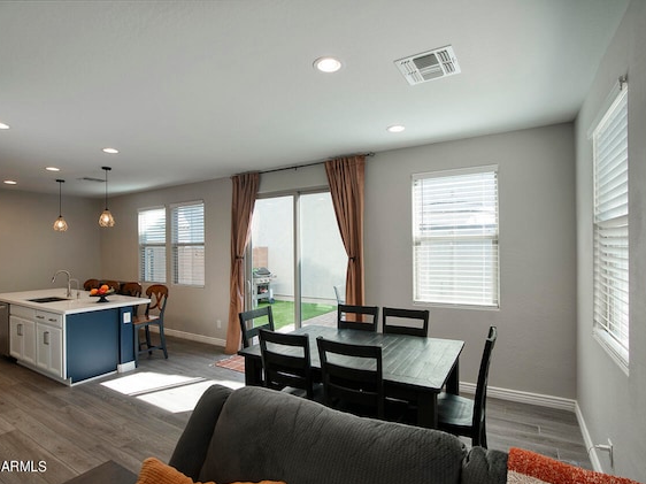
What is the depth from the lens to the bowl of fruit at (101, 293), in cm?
448.4
